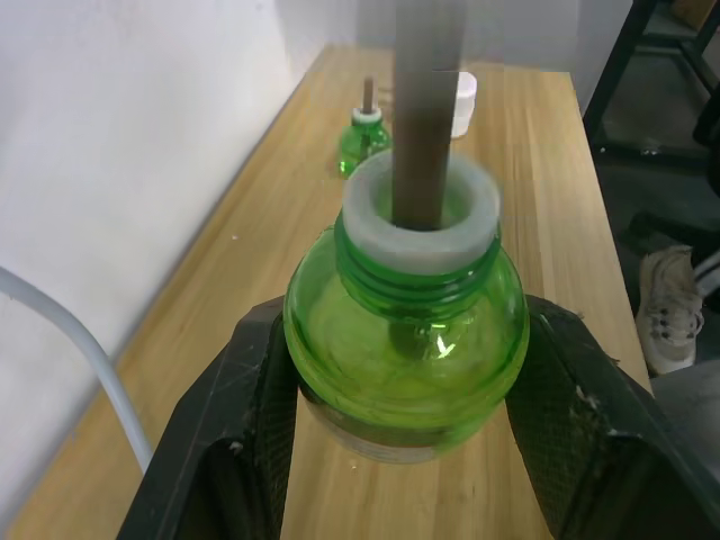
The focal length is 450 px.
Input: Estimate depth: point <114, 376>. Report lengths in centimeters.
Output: 19.6cm
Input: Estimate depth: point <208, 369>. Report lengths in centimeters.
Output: 6.7cm
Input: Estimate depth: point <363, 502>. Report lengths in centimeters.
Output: 20.0cm
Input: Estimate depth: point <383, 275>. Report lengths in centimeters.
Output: 6.0cm
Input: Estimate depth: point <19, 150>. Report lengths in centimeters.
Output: 18.6cm
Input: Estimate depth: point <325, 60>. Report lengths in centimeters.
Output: 54.6cm
